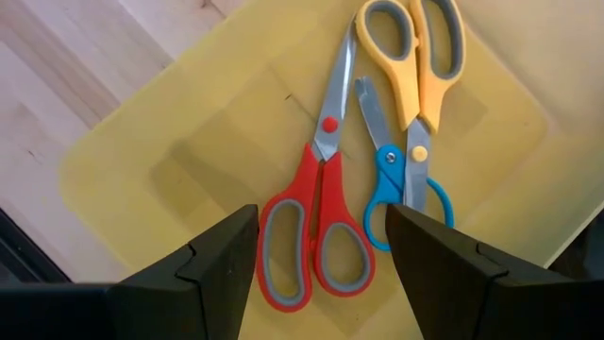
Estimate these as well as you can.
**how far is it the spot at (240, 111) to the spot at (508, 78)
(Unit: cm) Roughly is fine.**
About 19 cm apart.

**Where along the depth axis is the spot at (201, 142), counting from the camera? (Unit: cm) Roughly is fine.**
It's 20 cm away.

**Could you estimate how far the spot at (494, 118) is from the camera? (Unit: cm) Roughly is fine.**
Roughly 21 cm.

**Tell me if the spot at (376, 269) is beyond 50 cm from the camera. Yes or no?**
No.

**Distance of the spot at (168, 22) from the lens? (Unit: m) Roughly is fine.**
About 0.20 m.

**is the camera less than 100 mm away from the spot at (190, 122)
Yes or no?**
No.

